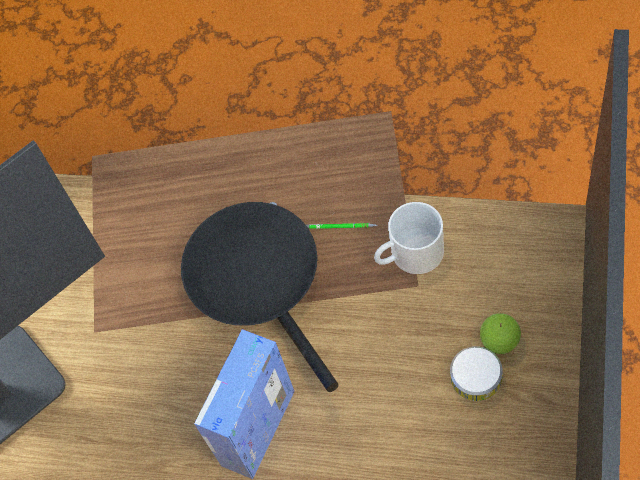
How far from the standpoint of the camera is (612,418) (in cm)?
141.2

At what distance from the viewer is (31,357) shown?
6.786 ft

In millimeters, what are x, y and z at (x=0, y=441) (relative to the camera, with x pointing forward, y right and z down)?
(2004, -537, 339)

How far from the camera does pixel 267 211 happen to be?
212.2 centimetres

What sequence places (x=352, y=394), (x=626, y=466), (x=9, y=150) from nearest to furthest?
(x=352, y=394), (x=626, y=466), (x=9, y=150)

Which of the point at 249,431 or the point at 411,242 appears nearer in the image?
the point at 249,431

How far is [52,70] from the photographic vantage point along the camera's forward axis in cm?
326.3

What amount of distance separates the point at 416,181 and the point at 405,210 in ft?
3.075

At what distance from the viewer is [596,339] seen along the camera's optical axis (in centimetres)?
161.6

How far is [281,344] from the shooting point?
2.036m

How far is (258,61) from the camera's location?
3.196 meters

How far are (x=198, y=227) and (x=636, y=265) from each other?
1180 millimetres

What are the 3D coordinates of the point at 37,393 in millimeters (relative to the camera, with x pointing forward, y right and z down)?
(2036, -482, 262)

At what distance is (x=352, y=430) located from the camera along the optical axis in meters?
1.950

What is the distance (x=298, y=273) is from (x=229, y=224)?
15.8 centimetres

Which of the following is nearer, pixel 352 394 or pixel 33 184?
pixel 33 184

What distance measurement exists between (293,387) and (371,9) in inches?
59.98
